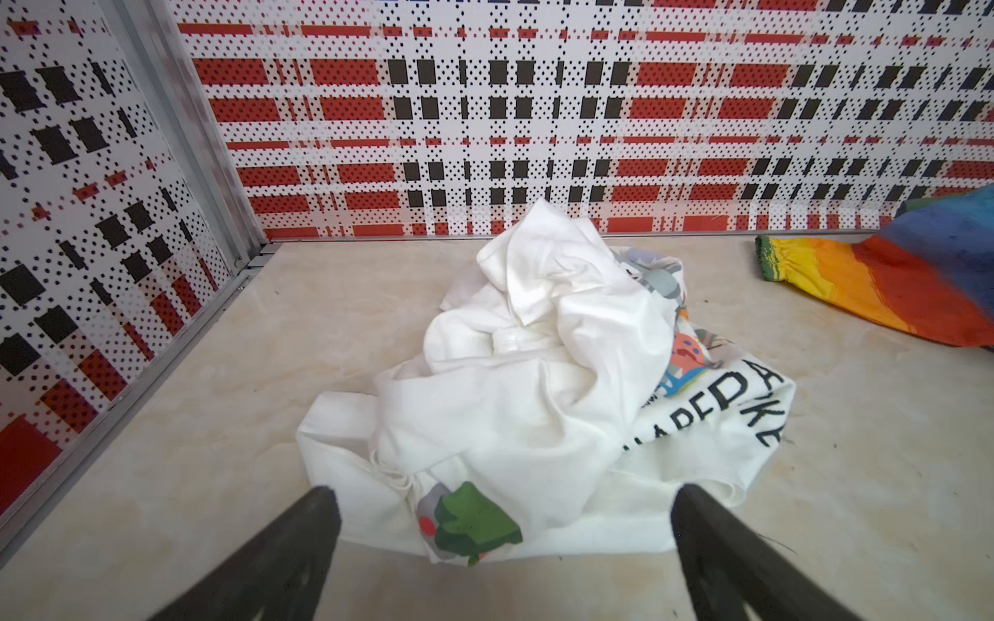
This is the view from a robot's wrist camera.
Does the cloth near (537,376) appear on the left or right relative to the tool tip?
Right.

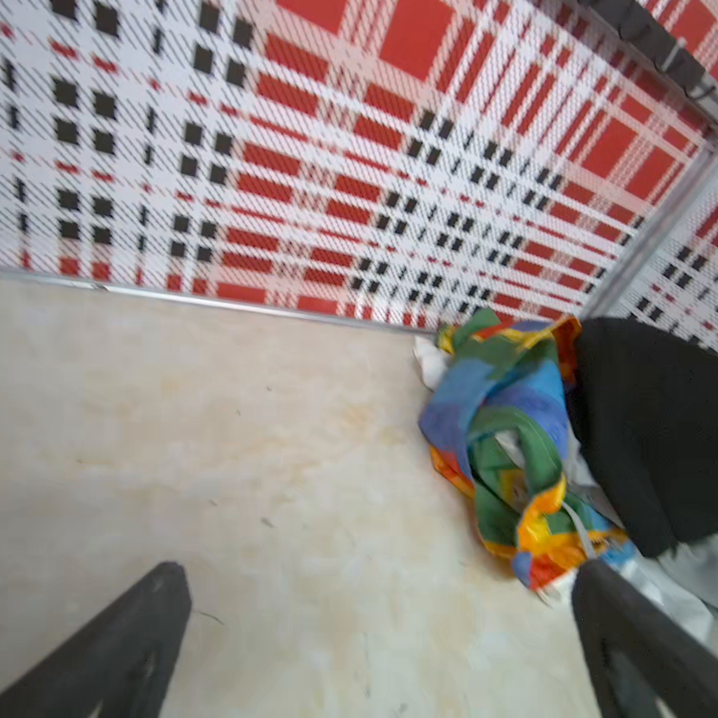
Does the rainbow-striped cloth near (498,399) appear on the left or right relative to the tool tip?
Right.

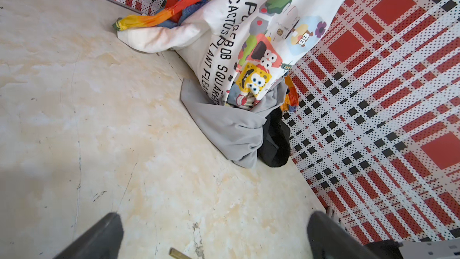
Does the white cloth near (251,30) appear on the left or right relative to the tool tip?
Right.

